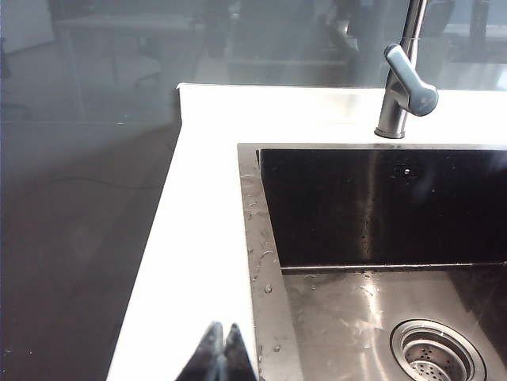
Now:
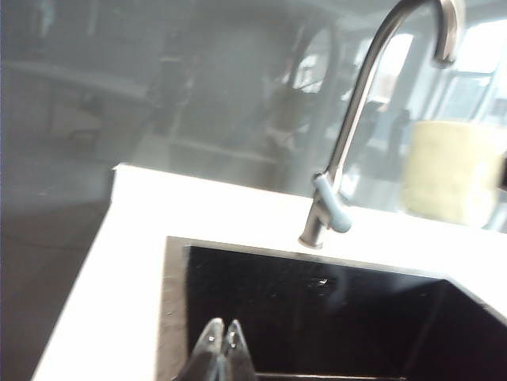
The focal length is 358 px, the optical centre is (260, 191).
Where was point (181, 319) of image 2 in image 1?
[264, 208]
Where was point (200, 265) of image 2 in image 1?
[276, 167]
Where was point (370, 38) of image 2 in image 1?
out of view
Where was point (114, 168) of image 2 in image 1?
[177, 87]
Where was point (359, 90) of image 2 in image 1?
out of view
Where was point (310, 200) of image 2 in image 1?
[382, 91]
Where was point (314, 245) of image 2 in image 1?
[393, 135]
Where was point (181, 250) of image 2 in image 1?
[254, 154]
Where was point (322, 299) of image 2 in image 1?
[408, 189]
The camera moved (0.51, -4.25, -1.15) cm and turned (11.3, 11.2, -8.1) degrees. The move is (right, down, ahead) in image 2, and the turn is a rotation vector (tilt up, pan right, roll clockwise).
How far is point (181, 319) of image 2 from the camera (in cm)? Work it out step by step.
Match in image 1: (264, 208)
Lens distortion: small
With the camera's turn undone = (264, 208) rotated by (-11.3, -11.2, 8.1) degrees = (185, 277)
Shift in y = 277 - 319 = -42 px
Pixels from centre = 277 - 191 = 86 px
Depth = (focal length * move down - pixels from centre * move ahead) / shift = (358 * (-4.25) - 86 * (-1.15)) / (-42) = (-1521.5 - (-98.9)) / (-42) = -1422.6 / (-42) = 33.9 cm
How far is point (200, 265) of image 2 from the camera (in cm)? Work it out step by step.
Match in image 1: (276, 167)
Lens distortion: small
With the camera's turn undone = (276, 167) rotated by (-11.3, -11.2, 8.1) degrees = (204, 236)
Shift in y = 236 - 265 = -29 px
Pixels from centre = 236 - 191 = 45 px
Depth = (focal length * move down - pixels from centre * move ahead) / shift = (358 * (-4.25) - 45 * (-1.15)) / (-29) = (-1521.5 - (-51.75)) / (-29) = -1469.75 / (-29) = 50.7 cm
